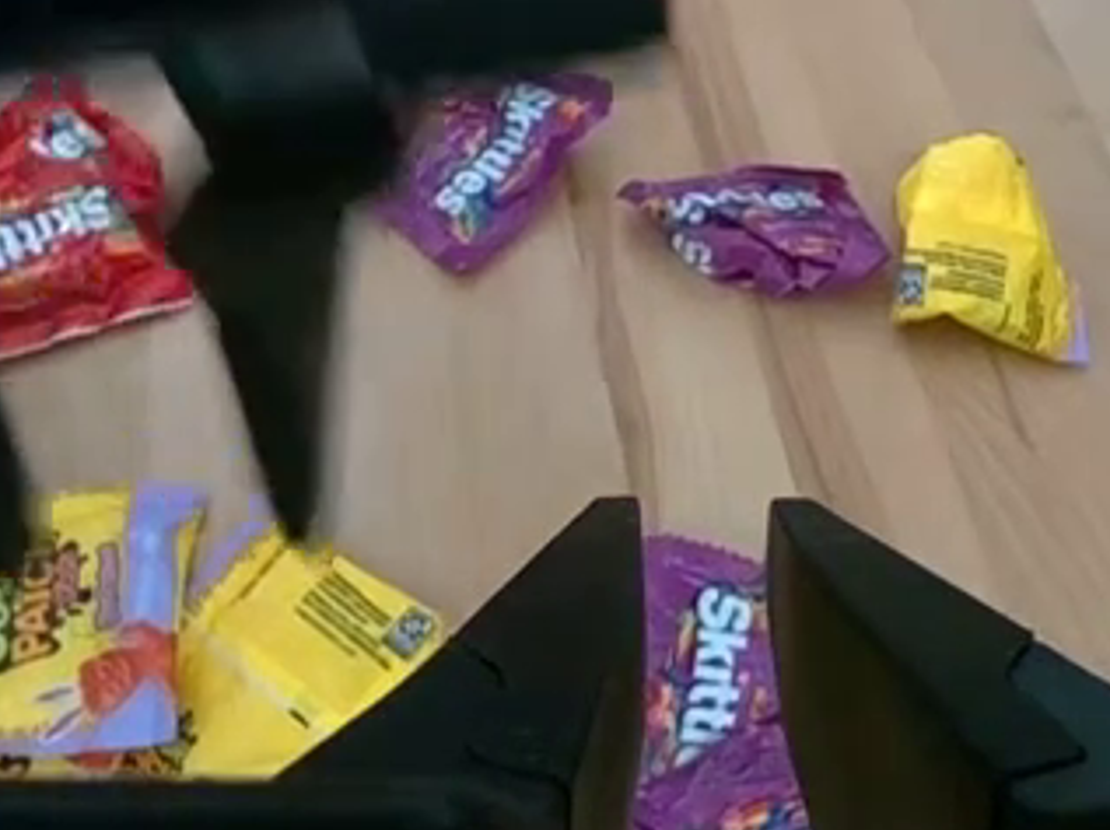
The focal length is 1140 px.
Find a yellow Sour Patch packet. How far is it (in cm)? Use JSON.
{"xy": [306, 639], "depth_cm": 29.8}
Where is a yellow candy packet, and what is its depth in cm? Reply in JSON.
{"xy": [982, 271], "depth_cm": 34.2}
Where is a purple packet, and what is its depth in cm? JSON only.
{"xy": [765, 222], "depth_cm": 36.1}
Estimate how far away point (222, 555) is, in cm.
32.3
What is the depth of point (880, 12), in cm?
43.2
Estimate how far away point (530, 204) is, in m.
0.38
